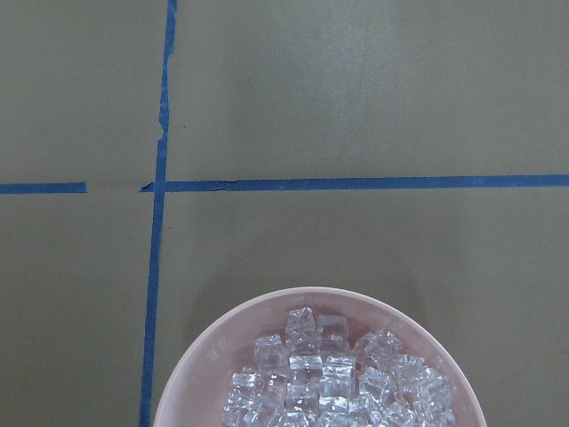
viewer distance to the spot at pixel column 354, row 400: 0.29 m
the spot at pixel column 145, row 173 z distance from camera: 0.39 m
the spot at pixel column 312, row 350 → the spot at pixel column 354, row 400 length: 0.04 m
